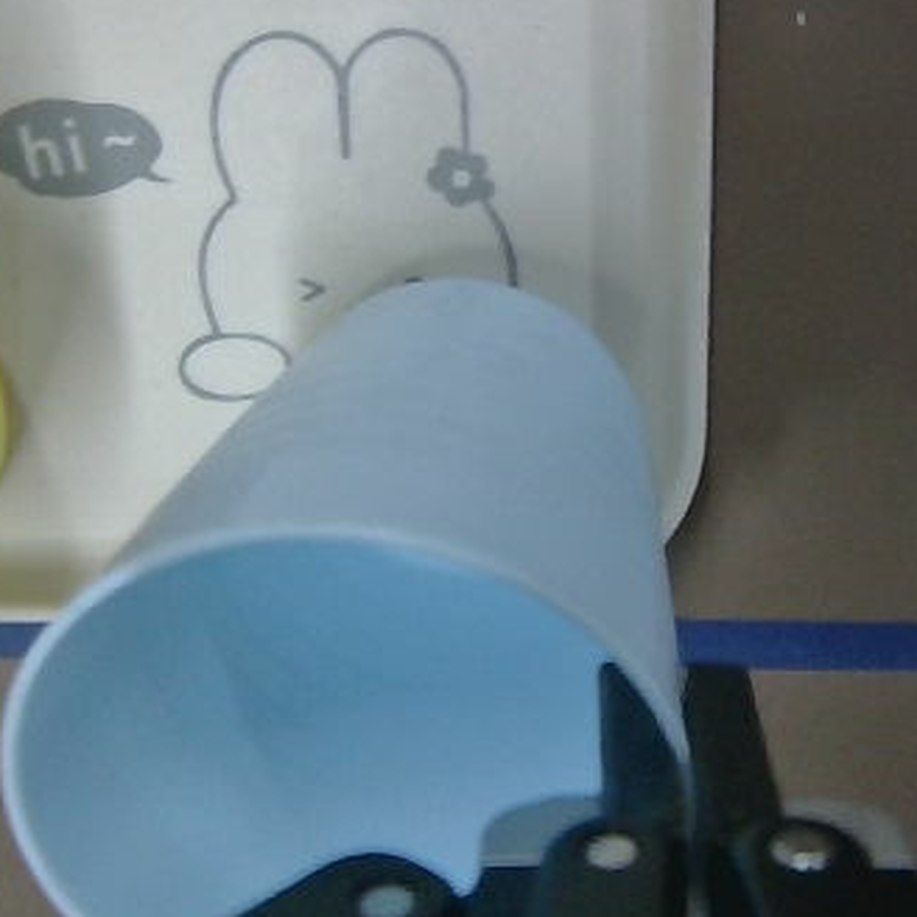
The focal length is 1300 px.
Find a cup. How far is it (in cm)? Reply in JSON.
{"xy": [339, 655], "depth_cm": 18.6}
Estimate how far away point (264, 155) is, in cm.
21.2
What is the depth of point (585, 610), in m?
0.132
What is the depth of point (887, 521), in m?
0.230
